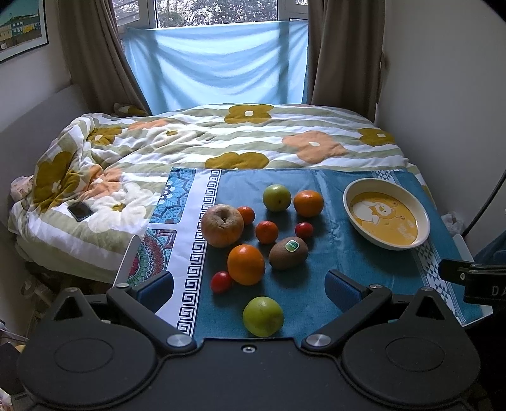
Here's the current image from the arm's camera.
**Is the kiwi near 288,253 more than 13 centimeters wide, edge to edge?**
no

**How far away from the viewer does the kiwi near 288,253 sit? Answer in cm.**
35.1 centimeters.

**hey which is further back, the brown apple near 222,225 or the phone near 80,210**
It would be the phone.

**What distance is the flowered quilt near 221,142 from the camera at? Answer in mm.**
About 1058 millimeters.

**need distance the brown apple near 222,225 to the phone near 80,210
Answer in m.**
0.744 meters

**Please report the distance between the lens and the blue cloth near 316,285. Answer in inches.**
Roughly 13.7 inches.

